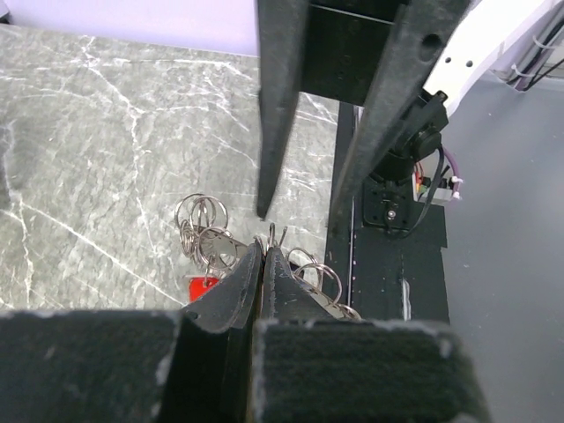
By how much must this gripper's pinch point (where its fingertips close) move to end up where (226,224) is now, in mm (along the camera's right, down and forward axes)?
(-65, -4, 305)

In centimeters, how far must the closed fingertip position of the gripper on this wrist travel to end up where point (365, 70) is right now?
9.8

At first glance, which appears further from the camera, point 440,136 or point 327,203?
point 327,203

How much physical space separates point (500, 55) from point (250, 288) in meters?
0.407

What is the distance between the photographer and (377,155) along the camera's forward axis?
13.4 centimetres

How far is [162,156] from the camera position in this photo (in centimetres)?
51.4

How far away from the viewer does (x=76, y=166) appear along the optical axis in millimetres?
497

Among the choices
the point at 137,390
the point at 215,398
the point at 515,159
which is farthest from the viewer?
the point at 515,159

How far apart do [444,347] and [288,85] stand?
0.115 metres

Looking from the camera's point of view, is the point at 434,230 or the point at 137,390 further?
the point at 434,230

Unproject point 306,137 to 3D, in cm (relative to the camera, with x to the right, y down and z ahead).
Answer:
(4.0, -12.1, 54.6)

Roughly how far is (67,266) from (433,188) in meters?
0.478

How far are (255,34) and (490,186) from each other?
0.500 m

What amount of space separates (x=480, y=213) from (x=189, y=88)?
1.650 ft

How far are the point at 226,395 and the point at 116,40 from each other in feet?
2.512

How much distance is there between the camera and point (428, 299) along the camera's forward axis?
412mm

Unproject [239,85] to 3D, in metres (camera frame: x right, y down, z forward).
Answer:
(-0.073, -0.224, 0.604)

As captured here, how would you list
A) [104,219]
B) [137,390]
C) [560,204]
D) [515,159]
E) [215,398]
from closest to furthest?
[137,390]
[215,398]
[104,219]
[560,204]
[515,159]

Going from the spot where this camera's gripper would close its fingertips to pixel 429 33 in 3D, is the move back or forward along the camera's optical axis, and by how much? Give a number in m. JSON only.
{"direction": "back", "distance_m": 0.034}

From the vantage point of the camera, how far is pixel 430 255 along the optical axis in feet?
1.455

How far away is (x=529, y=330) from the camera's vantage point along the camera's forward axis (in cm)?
39.9

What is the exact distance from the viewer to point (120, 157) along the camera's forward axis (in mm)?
510

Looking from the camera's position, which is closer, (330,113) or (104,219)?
(104,219)

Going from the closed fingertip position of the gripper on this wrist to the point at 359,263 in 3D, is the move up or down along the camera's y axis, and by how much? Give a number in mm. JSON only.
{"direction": "down", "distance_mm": 45}

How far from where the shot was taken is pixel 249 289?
3.78 inches

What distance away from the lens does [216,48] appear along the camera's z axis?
69.7cm

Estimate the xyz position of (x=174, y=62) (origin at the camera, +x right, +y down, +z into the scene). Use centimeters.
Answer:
(-19.7, -27.9, 63.1)
